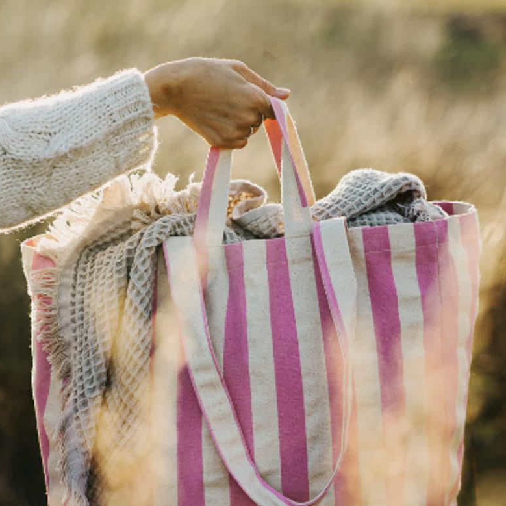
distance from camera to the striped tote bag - 149 centimeters
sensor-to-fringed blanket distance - 148 centimeters
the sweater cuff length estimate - 9 centimeters
